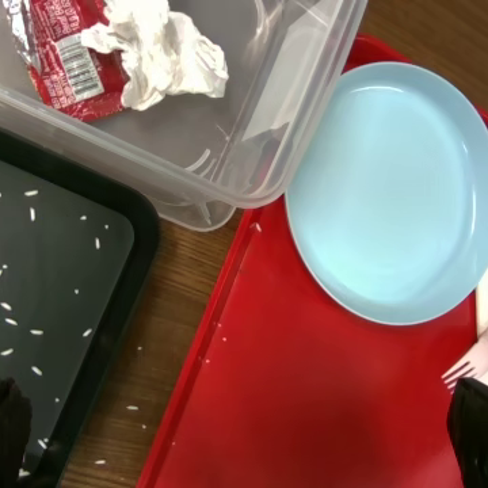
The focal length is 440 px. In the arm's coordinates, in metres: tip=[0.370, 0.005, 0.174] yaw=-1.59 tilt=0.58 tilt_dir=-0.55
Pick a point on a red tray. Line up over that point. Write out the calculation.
Red tray: at (309, 404)
Spot straight below the gripper: (143, 310)
Error right in the image ≈ 0.115 m
Error up in the image ≈ -0.069 m
Image right, in the arm's axes = (cos(yaw), sin(yaw)) = (cos(-1.59), sin(-1.59)) = (-0.019, -1.000)
Image up, in the arm's axes = (-sin(yaw), cos(yaw)) = (1.000, -0.019)
Move = error right × image right + error up × image up = 0.115 × (-0.019, -1.000) + (-0.069) × (1.000, -0.019) = (-0.071, -0.114) m
New position = tip + move = (0.370, 0.005) + (-0.071, -0.114) = (0.299, -0.109) m
Length of the move = √((-0.071)² + (-0.114)²) = 0.134 m
Lined up already (within 0.02 m)? 0.134 ≥ 0.02, so no
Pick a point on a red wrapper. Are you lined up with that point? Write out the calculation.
Red wrapper: at (77, 79)
Spot straight below the gripper: (143, 310)
Error right in the image ≈ -0.041 m
Error up in the image ≈ 0.130 m
Image right, in the arm's axes = (cos(yaw), sin(yaw)) = (cos(-1.59), sin(-1.59)) = (-0.019, -1.000)
Image up, in the arm's axes = (-sin(yaw), cos(yaw)) = (1.000, -0.019)
Move = error right × image right + error up × image up = -0.041 × (-0.019, -1.000) + 0.130 × (1.000, -0.019) = (0.131, 0.039) m
New position = tip + move = (0.370, 0.005) + (0.131, 0.039) = (0.501, 0.044) m
Length of the move = √(0.131² + 0.039²) = 0.137 m
Lined up (within 0.02 m)? 0.137 ≥ 0.02, so no
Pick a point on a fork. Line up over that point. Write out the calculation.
Fork: at (475, 363)
Spot straight below the gripper: (143, 310)
Error right in the image ≈ 0.243 m
Error up in the image ≈ -0.044 m
Image right, in the arm's axes = (cos(yaw), sin(yaw)) = (cos(-1.59), sin(-1.59)) = (-0.019, -1.000)
Image up, in the arm's axes = (-sin(yaw), cos(yaw)) = (1.000, -0.019)
Move = error right × image right + error up × image up = 0.243 × (-0.019, -1.000) + (-0.044) × (1.000, -0.019) = (-0.049, -0.242) m
New position = tip + move = (0.370, 0.005) + (-0.049, -0.242) = (0.321, -0.237) m
Length of the move = √((-0.049)² + (-0.242)²) = 0.247 m
Lined up already (within 0.02 m)? 0.247 ≥ 0.02, so no
